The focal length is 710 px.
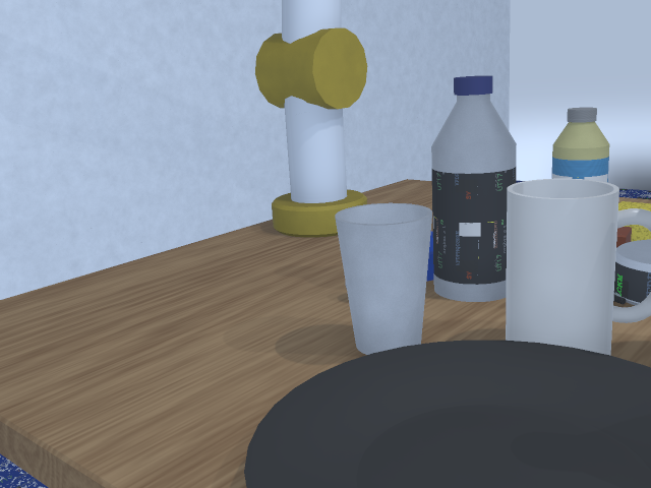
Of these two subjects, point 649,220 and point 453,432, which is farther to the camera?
point 649,220

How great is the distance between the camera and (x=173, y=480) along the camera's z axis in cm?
35.1

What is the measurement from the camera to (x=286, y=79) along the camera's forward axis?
77.0cm

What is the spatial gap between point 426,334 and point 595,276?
0.131m

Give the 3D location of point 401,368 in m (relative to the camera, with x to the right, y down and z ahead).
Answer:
(0.045, 0.074, 0.421)

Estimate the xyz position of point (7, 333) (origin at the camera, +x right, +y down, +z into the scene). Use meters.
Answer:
(-0.252, 0.071, 0.560)

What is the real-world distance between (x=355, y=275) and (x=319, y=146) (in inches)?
13.81

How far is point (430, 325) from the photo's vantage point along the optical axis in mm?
524

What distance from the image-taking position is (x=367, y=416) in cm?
38.4

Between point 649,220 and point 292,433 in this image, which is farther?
point 649,220

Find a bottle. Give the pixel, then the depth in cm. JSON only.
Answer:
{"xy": [471, 195], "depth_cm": 54.4}

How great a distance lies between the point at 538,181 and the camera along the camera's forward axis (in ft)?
1.543

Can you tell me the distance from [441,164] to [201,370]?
0.242 m

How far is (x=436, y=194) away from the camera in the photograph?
566 mm

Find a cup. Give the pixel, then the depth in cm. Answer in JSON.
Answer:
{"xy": [386, 271], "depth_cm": 45.2}

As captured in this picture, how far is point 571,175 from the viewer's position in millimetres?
752

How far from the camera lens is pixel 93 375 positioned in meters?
0.475

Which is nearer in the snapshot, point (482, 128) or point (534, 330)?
point (534, 330)

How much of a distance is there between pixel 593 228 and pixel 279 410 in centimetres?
21.1
